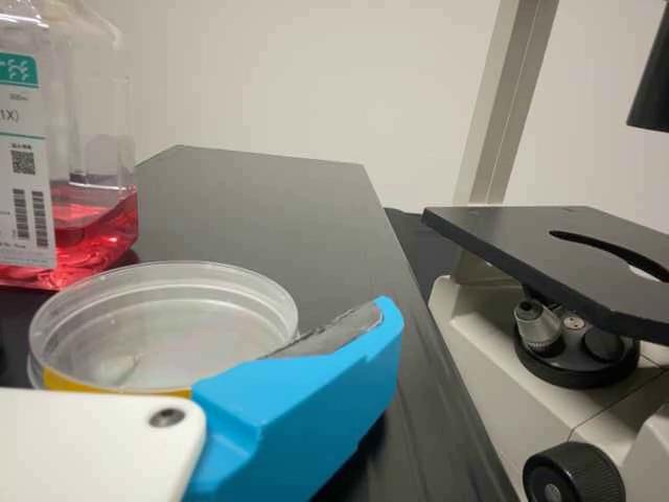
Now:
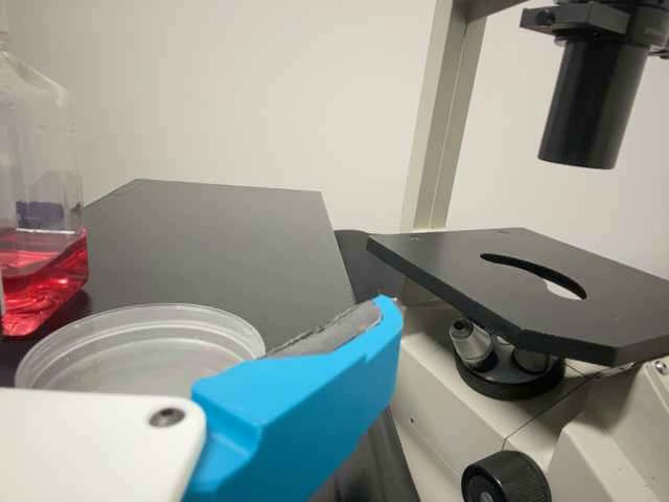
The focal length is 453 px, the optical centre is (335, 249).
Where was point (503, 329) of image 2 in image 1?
[587, 311]
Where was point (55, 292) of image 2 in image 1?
[106, 249]
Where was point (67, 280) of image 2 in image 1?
[117, 239]
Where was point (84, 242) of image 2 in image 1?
[134, 199]
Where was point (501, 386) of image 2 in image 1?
[568, 373]
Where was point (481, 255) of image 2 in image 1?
[551, 232]
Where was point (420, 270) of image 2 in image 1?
[486, 244]
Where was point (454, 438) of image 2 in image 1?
[510, 425]
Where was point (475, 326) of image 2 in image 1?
[544, 308]
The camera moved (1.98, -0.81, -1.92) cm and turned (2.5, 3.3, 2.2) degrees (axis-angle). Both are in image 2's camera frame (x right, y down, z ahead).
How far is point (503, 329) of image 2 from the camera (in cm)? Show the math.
Match in image 1: (587, 311)
Lens distortion: small
Without the rotation = (587, 311) rotated by (-2.5, -3.3, -2.2) degrees = (558, 320)
Disparity in x = 558 - 503 = 55 px
Pixels from centre = 558 - 335 = 223 px
Depth = (focal length * move right - pixels from centre * move ahead) / disparity = (453 * 1.98 - 223 * (-1.92)) / 55 = (896.94 - (-428.16)) / 55 = 1325.1 / 55 = 24.1 cm
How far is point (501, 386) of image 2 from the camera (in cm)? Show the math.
Match in image 1: (568, 373)
Lens distortion: small
Without the rotation = (568, 373) rotated by (-2.5, -3.3, -2.2) degrees = (543, 382)
Disparity in x = 543 - 501 = 42 px
Pixels from centre = 543 - 335 = 208 px
Depth = (focal length * move right - pixels from centre * move ahead) / disparity = (453 * 1.98 - 208 * (-1.92)) / 42 = (896.94 - (-399.36)) / 42 = 1296.3 / 42 = 30.9 cm
